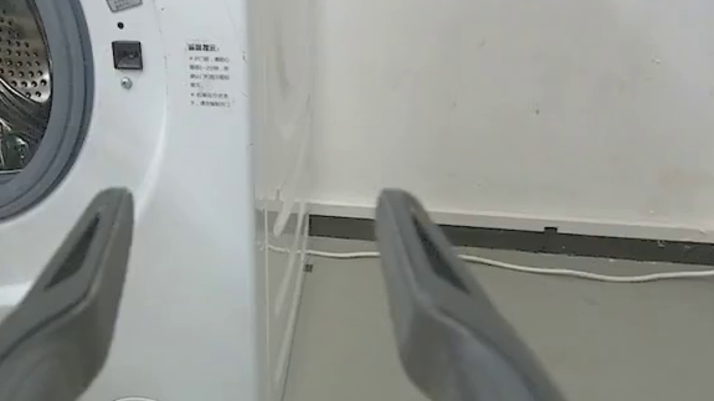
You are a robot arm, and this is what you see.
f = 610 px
depth from camera for the spot at (x=255, y=97)
(in cm)
Answer: 43.2
depth from camera for the spot at (x=574, y=91)
(in cm)
Answer: 96.9
depth from camera for the spot at (x=681, y=278)
(in cm)
Answer: 106.7
depth from camera for the spot at (x=474, y=143)
(in cm)
Answer: 101.0
